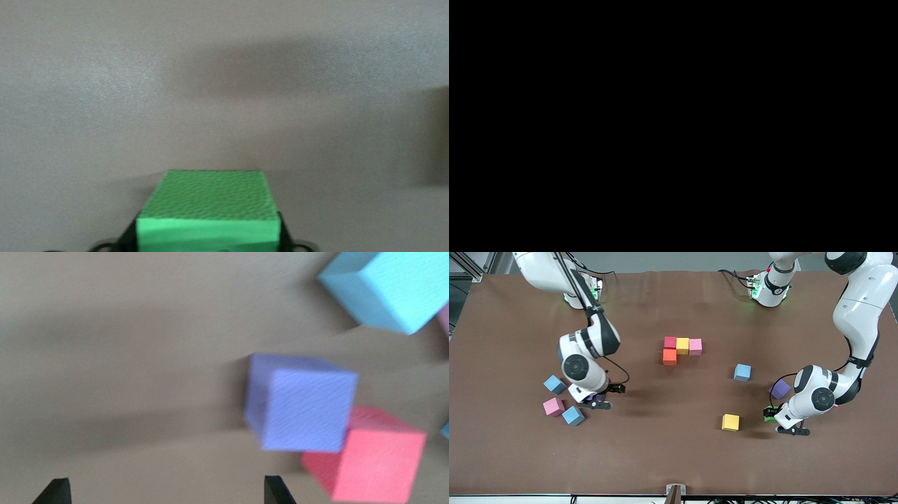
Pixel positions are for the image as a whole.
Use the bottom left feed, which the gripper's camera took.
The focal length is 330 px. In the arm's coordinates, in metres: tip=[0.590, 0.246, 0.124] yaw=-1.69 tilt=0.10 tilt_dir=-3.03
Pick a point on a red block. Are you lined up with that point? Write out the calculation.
Red block: pixel (373, 455)
Going straight down, the gripper lands at: (172, 401)
Offset right in the picture ≈ 0.150 m
Offset up in the picture ≈ -0.028 m
Picture right, in the arm's axes = (cos(yaw), sin(yaw)) = (cos(-1.69), sin(-1.69)) = (-0.119, -0.993)
Picture up, in the arm's axes = (-sin(yaw), cos(yaw)) = (0.993, -0.119)
Move = offset right × picture right + offset up × picture up = 0.150 × (-0.119, -0.993) + (-0.028) × (0.993, -0.119) = (-0.046, -0.146) m
New position = tip + move = (0.590, 0.246) + (-0.046, -0.146) = (0.544, 0.100) m
Distance to move = √((-0.046)² + (-0.146)²) = 0.153 m
Lined up (within 0.02 m)? 0.153 ≥ 0.02, so no
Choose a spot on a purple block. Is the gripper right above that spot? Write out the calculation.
Purple block: pixel (303, 401)
Going straight down, the gripper lands at: (172, 401)
Offset right in the picture ≈ 0.094 m
Offset up in the picture ≈ 0.016 m
Picture right, in the arm's axes = (cos(yaw), sin(yaw)) = (cos(-1.69), sin(-1.69)) = (-0.119, -0.993)
Picture up, in the arm's axes = (-sin(yaw), cos(yaw)) = (0.993, -0.119)
Move = offset right × picture right + offset up × picture up = 0.094 × (-0.119, -0.993) + 0.016 × (0.993, -0.119) = (0.005, -0.095) m
New position = tip + move = (0.590, 0.246) + (0.005, -0.095) = (0.595, 0.151) m
Distance to move = √(0.005² + (-0.095)²) = 0.095 m
Lined up (within 0.02 m)? 0.095 ≥ 0.02, so no
